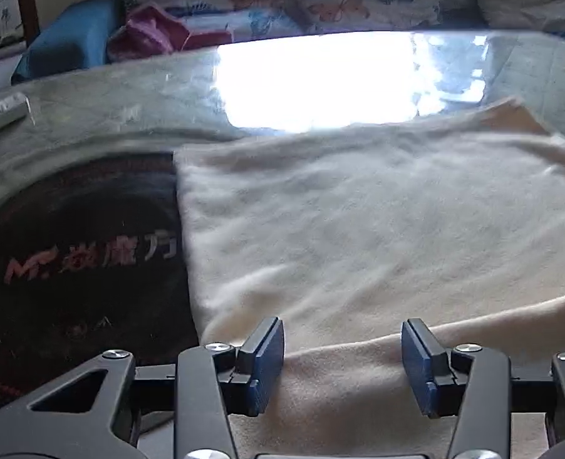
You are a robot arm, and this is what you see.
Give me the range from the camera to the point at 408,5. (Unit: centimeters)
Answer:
166.5
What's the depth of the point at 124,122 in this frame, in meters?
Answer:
0.382
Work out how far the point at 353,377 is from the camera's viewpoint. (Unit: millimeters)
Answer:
157
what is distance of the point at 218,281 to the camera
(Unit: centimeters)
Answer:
22.4
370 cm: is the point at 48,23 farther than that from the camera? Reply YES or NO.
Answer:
NO
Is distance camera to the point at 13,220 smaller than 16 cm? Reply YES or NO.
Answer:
NO
